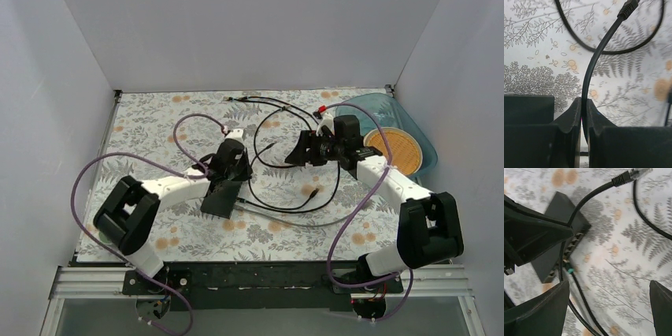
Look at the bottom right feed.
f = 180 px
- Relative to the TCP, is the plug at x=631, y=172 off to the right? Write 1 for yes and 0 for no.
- 1
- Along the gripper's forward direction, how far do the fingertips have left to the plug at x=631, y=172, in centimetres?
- 10.9 centimetres
